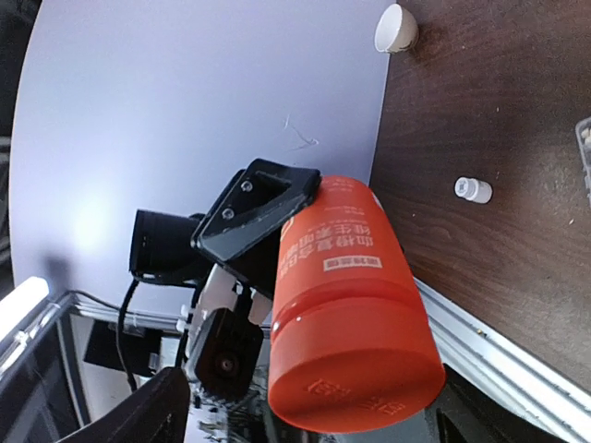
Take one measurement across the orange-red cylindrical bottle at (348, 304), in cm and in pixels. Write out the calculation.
Actual span: about 4.5 cm
Opposite edges: (273, 304), (422, 304)
Span in pixels = 422 - 273 = 149 px
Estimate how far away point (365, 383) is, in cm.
7.3
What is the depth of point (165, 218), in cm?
24.6
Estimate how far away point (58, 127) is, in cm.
58.3
